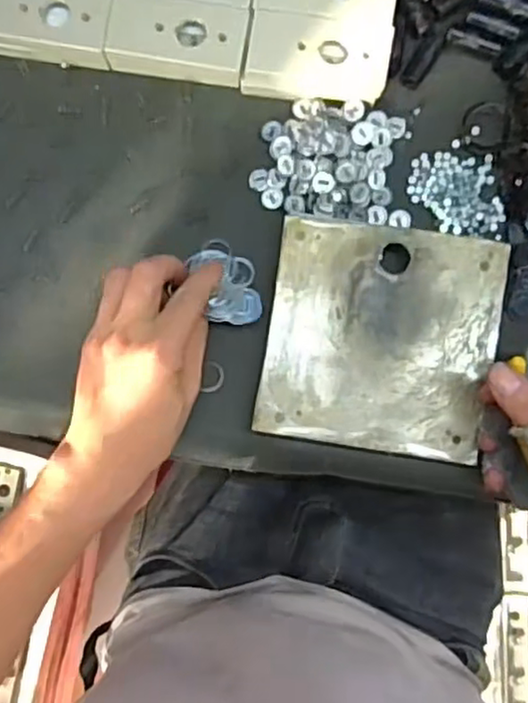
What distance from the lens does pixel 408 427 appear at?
0.444 meters

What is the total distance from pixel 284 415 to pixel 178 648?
199 millimetres

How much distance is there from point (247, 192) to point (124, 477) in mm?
214

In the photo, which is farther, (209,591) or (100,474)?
(209,591)

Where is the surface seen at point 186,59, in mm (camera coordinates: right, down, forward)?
(-53, -197, 454)

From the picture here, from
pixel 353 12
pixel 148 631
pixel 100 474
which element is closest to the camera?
pixel 100 474

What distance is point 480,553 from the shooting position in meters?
0.573

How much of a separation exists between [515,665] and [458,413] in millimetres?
586

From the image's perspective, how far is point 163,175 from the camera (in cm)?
47.0

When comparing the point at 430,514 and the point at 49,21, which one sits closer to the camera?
the point at 49,21

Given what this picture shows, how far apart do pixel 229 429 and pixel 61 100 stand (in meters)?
0.264

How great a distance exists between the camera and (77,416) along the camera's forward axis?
41.5 centimetres

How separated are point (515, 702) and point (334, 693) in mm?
615

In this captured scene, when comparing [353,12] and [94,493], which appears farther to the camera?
[353,12]

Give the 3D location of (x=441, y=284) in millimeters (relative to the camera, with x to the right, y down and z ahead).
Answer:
(117, -43, 447)

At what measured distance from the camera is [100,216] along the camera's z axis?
47.1cm

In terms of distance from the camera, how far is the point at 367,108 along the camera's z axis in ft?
1.530

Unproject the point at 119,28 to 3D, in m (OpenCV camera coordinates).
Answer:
(-0.098, -0.218, 0.451)

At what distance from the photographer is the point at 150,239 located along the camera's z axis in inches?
18.37

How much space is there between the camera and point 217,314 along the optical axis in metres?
0.436

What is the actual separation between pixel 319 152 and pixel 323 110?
0.102 ft

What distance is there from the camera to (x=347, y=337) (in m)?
0.445

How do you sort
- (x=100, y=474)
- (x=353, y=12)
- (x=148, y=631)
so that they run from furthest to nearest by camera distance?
(x=148, y=631)
(x=353, y=12)
(x=100, y=474)
